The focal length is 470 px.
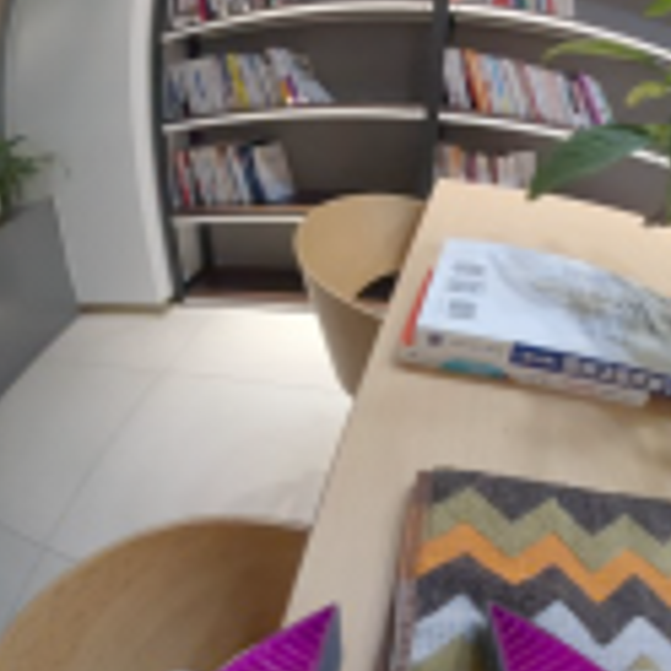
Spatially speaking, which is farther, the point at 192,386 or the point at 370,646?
the point at 192,386

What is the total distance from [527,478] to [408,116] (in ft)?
4.85

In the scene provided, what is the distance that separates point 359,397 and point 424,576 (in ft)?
0.48

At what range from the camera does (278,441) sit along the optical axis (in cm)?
132.4

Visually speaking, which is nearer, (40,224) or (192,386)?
(192,386)

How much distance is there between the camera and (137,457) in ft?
4.25

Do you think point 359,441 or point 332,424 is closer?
point 359,441

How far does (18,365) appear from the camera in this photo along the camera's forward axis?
174.7 centimetres

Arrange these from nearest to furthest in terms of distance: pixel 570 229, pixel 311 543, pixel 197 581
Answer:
pixel 311 543 → pixel 197 581 → pixel 570 229

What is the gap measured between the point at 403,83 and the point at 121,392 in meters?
1.52

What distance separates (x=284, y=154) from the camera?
1.86 meters

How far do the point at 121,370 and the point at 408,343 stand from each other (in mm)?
1611

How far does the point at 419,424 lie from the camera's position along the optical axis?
0.943 ft

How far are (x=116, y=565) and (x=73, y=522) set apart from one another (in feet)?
3.62

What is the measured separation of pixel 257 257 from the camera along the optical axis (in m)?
2.21

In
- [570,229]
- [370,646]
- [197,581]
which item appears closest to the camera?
[370,646]

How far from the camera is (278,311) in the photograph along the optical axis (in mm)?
1958

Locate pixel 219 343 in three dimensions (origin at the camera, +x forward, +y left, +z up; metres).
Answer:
(1.782, 0.446, -0.018)

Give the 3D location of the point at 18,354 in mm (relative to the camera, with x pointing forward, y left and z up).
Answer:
(1746, 1418, -1)

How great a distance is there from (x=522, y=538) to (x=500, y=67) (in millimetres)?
1641

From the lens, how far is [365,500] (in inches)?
9.48

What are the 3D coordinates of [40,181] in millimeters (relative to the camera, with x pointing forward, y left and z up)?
(1826, 1428, 808)

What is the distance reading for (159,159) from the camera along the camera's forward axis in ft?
5.71
